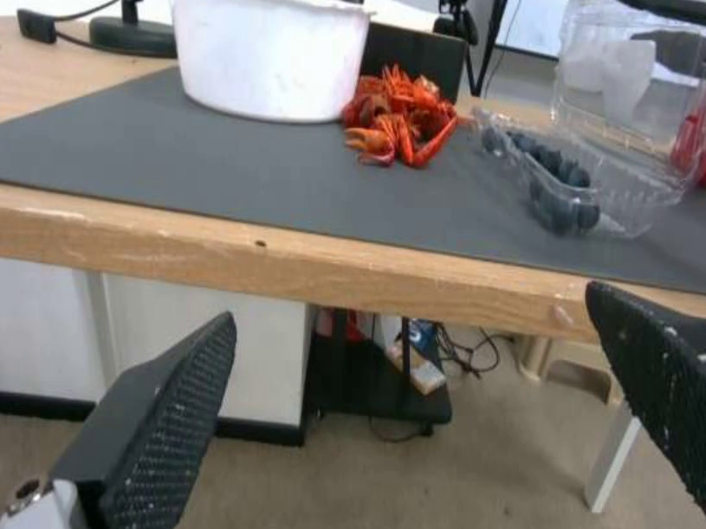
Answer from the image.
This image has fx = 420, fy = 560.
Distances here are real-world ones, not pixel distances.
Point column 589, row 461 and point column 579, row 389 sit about 0.32 metres from each other.
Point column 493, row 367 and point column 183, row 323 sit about 1.08 metres from each other.
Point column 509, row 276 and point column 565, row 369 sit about 1.51 metres from each other.
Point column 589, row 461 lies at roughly 1.26 metres from the camera.
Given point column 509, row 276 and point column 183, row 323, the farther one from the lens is point column 183, row 323.
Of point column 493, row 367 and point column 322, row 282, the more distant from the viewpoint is point column 493, row 367.
